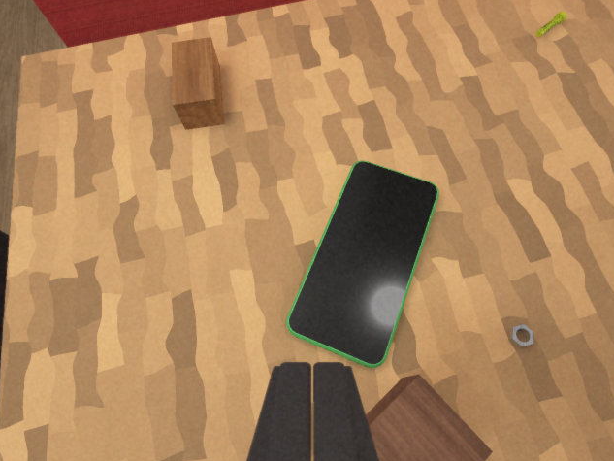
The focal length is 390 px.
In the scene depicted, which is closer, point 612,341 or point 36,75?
point 612,341

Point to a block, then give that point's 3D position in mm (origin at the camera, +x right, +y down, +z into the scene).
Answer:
(422,428), at (59, 101, 200)

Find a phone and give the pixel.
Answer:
(364,264)

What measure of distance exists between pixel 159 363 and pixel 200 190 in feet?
0.432

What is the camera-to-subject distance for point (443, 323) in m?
0.266

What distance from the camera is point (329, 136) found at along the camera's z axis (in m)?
0.328

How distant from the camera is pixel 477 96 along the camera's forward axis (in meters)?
0.338

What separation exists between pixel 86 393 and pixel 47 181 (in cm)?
17.5

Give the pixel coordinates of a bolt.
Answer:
(552, 23)

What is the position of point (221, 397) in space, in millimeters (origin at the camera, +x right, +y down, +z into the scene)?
(-55, 108, 254)

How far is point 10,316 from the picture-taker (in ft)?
0.917

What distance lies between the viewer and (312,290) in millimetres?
270

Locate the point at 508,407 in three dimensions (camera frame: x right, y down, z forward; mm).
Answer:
(126, 110, 245)

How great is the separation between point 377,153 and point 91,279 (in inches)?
9.44

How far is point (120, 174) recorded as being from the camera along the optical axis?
0.322 metres

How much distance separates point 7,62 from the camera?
1518 mm

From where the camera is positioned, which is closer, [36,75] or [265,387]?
[265,387]

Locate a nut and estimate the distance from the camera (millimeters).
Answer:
(526, 332), 258 millimeters

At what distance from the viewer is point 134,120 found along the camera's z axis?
342mm

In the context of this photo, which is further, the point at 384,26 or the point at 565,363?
the point at 384,26

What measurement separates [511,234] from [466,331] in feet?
0.270
